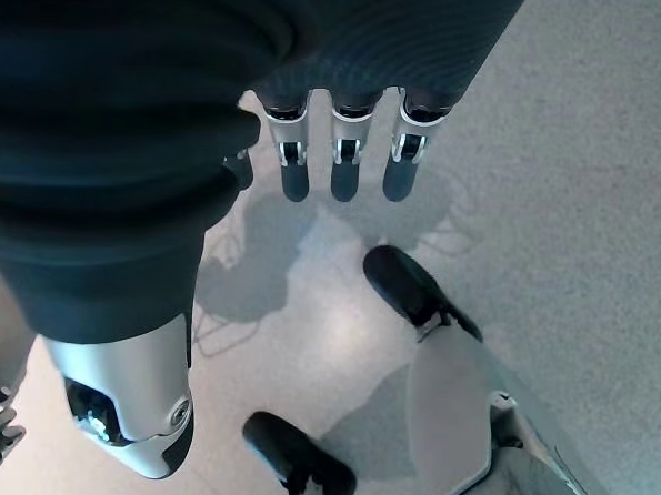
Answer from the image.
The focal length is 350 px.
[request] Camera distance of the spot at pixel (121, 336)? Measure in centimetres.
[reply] 7.4
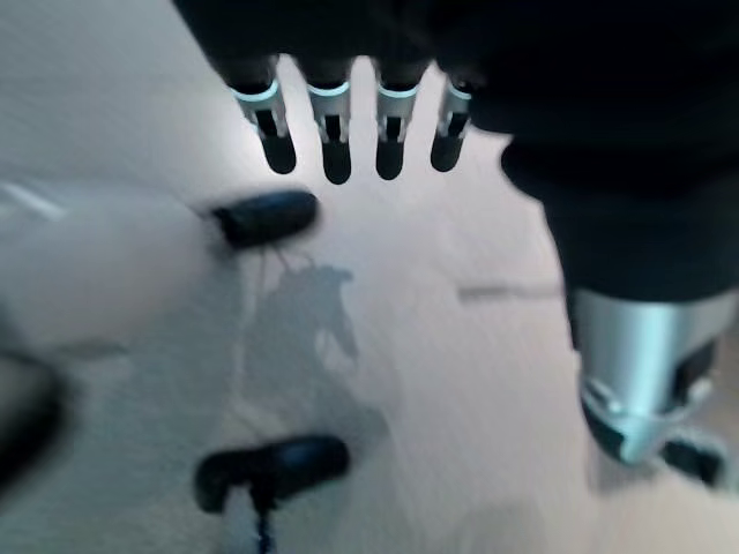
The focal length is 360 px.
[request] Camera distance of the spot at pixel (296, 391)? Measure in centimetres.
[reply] 47.6
